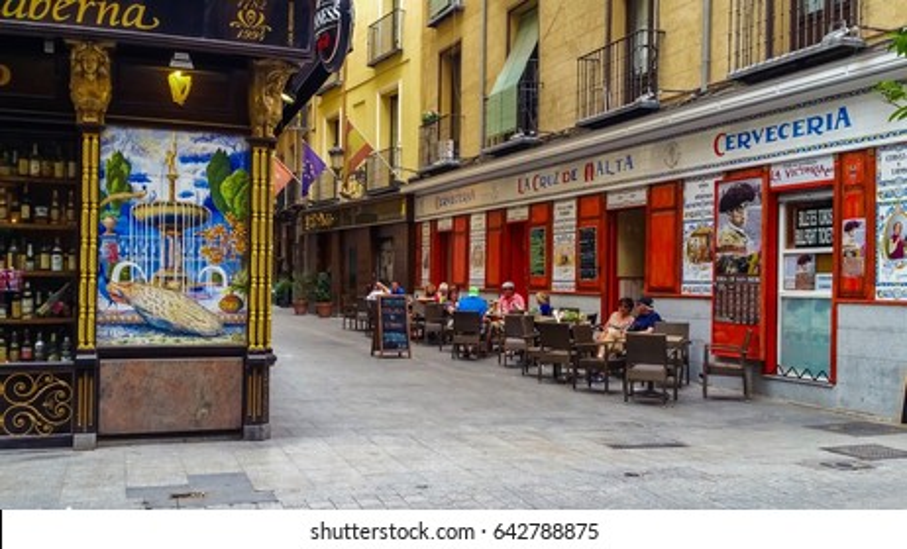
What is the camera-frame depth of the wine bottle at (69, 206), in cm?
894.5
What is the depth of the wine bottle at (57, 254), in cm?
883.6
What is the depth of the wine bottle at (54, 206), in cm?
890.6
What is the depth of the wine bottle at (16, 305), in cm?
866.4
